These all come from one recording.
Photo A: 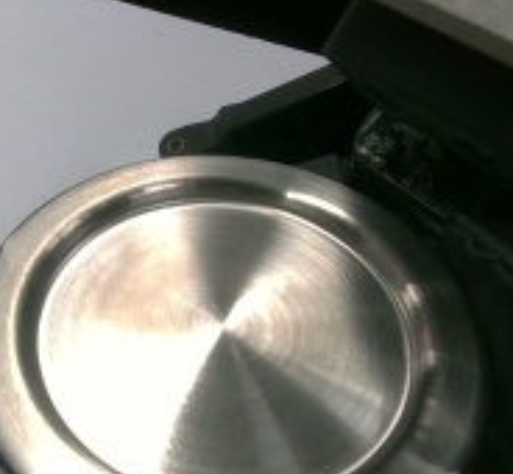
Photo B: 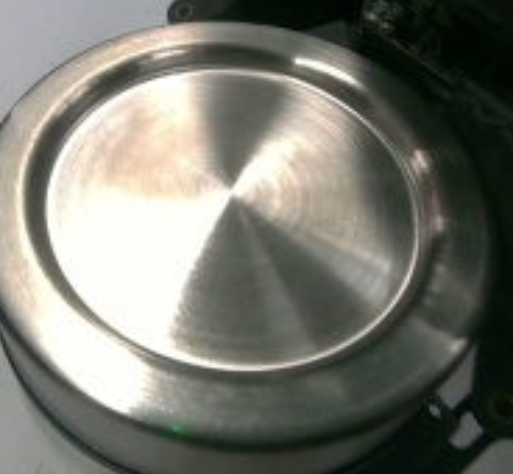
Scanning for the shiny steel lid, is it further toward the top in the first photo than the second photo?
no
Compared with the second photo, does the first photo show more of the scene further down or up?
up
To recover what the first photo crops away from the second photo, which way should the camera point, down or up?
down
